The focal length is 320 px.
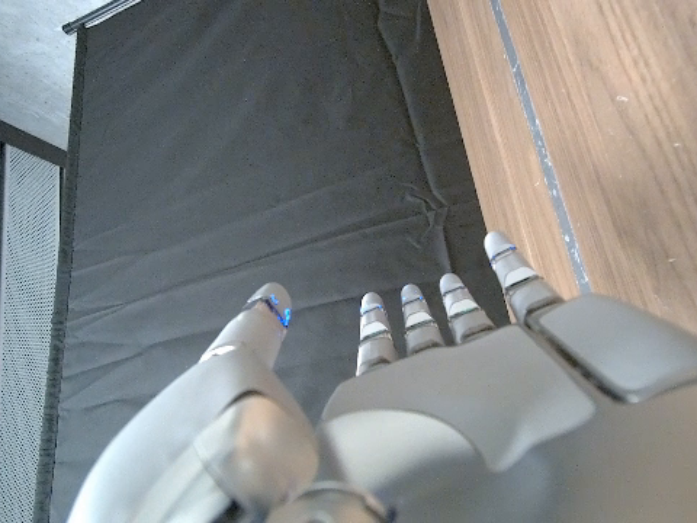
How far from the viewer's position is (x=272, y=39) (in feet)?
2.385

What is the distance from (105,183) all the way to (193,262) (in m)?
0.311

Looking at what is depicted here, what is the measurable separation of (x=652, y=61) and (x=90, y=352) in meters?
0.847

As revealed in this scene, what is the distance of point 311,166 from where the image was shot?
61.8 centimetres

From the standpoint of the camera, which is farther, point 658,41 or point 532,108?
point 532,108

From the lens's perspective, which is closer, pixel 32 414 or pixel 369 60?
pixel 369 60

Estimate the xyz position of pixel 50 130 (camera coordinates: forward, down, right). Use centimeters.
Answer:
(141.0, -48.0, -118.1)

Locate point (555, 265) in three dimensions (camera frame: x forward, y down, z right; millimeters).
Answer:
(287, 3, 195)

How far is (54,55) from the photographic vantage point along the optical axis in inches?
44.92

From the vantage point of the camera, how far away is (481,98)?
406 millimetres

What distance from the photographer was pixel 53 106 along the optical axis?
1.313 m

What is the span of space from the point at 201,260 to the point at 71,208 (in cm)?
37.1

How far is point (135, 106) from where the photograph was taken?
79.8 cm

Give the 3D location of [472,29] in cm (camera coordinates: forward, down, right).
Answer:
(38.5, -25.7, 15.1)

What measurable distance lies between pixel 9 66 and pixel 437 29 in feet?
4.624

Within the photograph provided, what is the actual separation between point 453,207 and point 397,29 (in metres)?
0.366

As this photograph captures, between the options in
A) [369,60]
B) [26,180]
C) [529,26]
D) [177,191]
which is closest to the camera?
[529,26]

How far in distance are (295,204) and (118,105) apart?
21.45 inches

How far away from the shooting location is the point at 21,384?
3.691 ft

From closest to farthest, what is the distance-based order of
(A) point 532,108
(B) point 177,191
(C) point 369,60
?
(A) point 532,108, (C) point 369,60, (B) point 177,191

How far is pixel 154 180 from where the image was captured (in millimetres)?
721

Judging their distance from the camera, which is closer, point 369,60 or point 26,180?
point 369,60

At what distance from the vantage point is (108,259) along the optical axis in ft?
2.299
